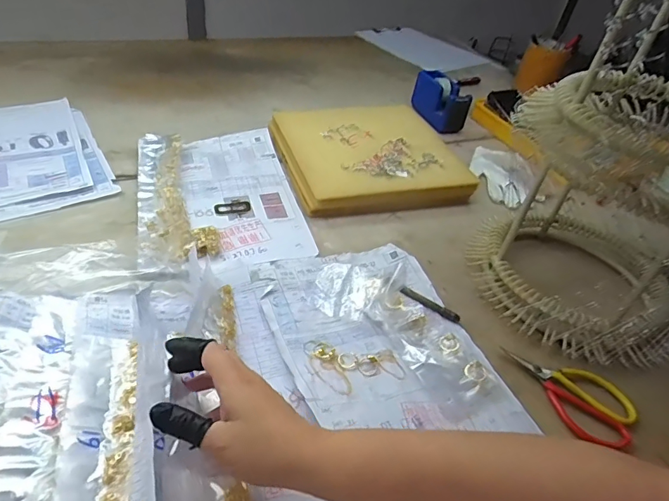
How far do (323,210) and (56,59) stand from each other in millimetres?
744

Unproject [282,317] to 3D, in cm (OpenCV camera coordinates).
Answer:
(-5.5, 7.1, 48.5)

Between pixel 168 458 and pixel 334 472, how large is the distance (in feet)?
0.421

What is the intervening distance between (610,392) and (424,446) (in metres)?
0.286

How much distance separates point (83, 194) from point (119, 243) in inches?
4.91

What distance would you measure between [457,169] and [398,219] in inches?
5.03

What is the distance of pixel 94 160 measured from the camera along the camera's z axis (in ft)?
2.140

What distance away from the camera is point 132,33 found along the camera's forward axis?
180.0 centimetres

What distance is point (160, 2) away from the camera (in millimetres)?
1782

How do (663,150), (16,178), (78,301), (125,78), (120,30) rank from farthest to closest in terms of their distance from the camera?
(120,30)
(125,78)
(16,178)
(78,301)
(663,150)

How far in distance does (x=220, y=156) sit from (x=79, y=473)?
49.9 cm

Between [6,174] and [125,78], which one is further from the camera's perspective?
[125,78]

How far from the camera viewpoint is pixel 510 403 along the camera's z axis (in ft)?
1.494

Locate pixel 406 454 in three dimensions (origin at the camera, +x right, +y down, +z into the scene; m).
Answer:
(0.044, 0.128, 0.292)

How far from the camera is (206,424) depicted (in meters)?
0.298

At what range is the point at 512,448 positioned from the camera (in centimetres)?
29.5

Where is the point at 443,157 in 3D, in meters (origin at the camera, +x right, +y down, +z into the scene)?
(0.166, -0.142, 0.722)

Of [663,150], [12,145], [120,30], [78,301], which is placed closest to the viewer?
[663,150]

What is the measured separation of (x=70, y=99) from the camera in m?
0.804

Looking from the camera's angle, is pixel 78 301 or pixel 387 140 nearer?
pixel 78 301

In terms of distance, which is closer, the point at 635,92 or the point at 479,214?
the point at 635,92

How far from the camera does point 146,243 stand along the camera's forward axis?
51.3 centimetres

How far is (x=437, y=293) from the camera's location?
1.816 feet
